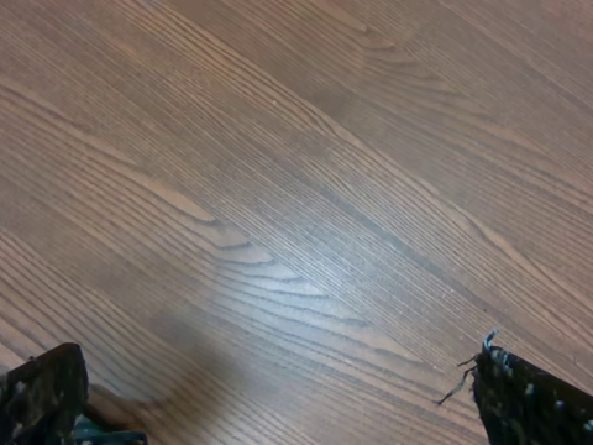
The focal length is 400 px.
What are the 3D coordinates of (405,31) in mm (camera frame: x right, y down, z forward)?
(128, -224, 474)

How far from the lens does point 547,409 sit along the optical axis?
0.233 ft

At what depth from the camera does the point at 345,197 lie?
42.4 cm

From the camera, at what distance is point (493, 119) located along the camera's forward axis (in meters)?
0.474

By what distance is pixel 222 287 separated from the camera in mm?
385

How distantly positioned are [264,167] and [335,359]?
204 millimetres

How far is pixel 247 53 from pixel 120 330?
1.016 ft

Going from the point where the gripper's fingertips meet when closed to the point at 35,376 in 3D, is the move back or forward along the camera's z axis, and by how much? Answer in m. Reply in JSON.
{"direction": "back", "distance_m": 0.021}

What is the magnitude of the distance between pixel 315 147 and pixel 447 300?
0.212 meters

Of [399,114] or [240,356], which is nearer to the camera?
[240,356]

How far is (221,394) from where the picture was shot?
0.369 metres

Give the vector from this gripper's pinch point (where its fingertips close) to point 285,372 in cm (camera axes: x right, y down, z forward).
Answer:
(-0.6, 10.9, 28.7)

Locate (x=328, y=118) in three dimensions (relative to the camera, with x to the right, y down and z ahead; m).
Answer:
(0.034, -0.113, 0.436)

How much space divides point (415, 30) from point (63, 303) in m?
0.479

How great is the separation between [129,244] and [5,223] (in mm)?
112

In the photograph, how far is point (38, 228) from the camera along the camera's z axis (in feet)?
1.191

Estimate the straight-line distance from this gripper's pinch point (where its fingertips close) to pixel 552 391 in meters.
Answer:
0.055

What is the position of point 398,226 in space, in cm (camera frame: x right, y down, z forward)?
(10.7, 0.5, 42.9)

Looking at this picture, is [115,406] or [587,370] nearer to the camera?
[115,406]

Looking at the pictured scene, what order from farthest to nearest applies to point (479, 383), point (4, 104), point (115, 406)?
point (4, 104)
point (115, 406)
point (479, 383)

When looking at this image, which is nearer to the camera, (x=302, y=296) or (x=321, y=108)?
(x=302, y=296)

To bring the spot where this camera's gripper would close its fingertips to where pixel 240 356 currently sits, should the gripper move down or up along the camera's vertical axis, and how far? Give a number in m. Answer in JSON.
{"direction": "down", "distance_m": 0.093}

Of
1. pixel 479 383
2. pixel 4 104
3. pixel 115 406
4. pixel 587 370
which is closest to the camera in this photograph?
pixel 479 383

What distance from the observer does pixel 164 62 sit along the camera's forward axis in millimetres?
413

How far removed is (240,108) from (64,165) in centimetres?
18.1

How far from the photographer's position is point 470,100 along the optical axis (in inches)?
18.63

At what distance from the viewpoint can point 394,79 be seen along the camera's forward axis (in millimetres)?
459
